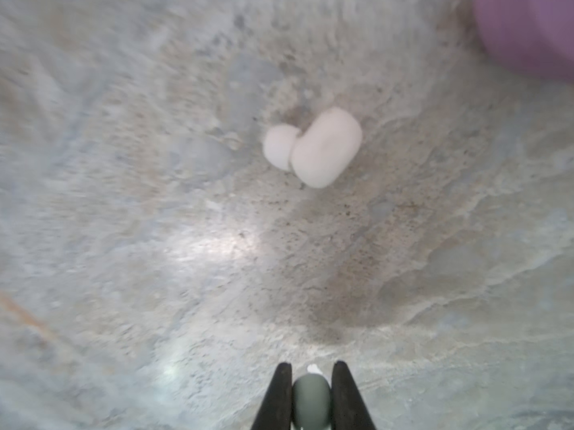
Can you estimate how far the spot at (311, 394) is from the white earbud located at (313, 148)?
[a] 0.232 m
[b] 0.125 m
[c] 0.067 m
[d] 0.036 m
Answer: [c] 0.067 m
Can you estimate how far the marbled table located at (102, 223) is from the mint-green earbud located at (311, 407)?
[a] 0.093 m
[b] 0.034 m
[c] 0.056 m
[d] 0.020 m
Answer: [a] 0.093 m
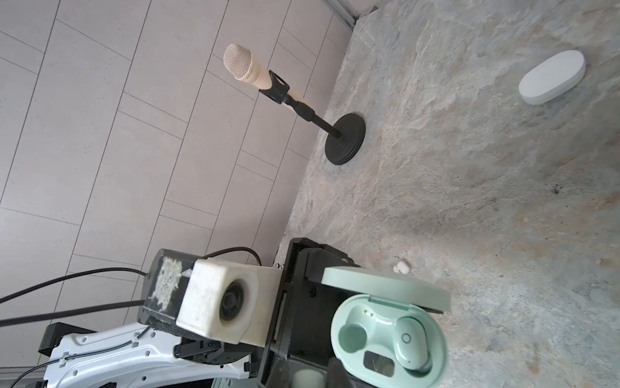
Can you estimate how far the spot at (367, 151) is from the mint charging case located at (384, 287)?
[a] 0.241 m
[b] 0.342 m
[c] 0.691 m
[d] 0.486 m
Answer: [d] 0.486 m
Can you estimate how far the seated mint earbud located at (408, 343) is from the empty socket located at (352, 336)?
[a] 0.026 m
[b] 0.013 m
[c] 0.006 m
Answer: [a] 0.026 m
